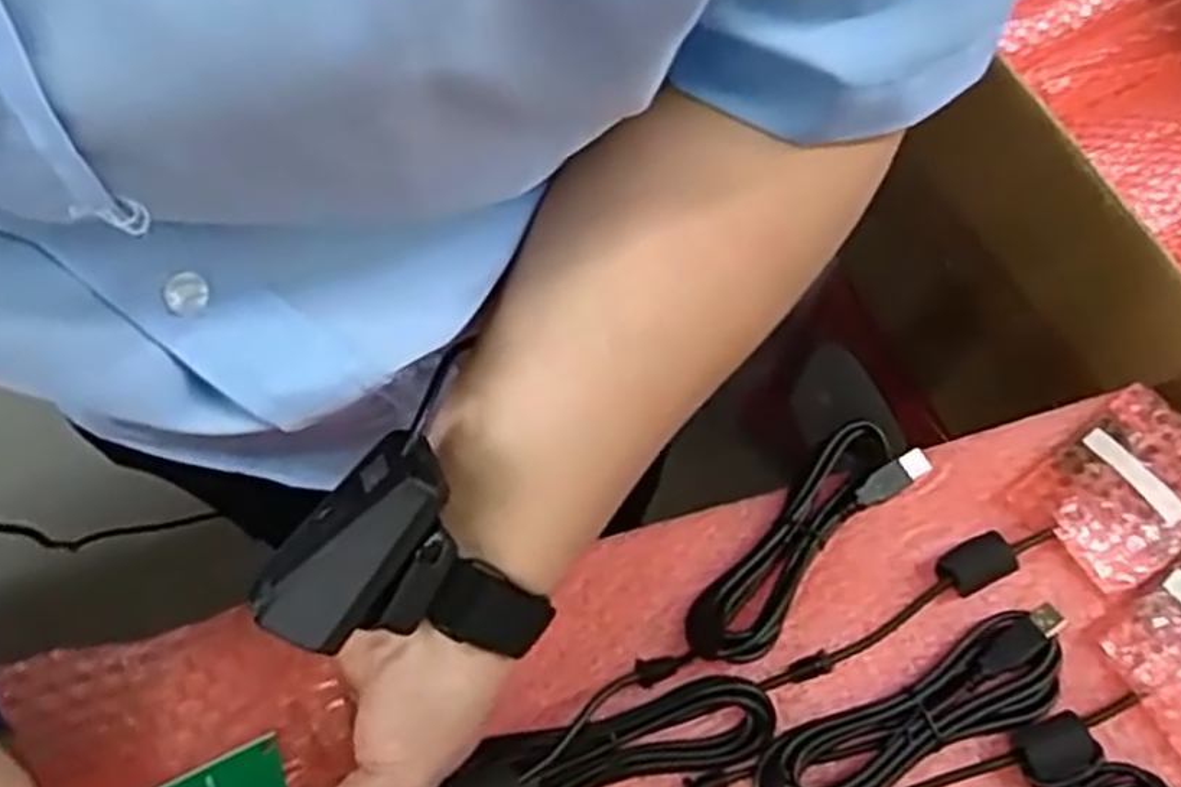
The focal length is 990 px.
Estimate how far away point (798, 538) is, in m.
0.458
